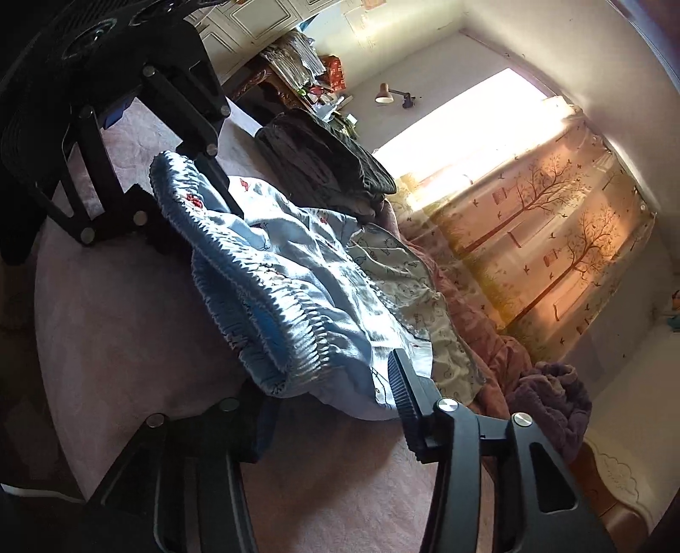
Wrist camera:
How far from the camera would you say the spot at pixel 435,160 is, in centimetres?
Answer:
139.6 centimetres
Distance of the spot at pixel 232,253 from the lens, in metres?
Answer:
0.084 metres
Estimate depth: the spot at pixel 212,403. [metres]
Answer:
0.091 metres
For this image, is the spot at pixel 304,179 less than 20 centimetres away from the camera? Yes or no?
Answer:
No
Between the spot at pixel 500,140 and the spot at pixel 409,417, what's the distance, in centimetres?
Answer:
179.5 centimetres
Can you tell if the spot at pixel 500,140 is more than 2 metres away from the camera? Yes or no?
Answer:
No
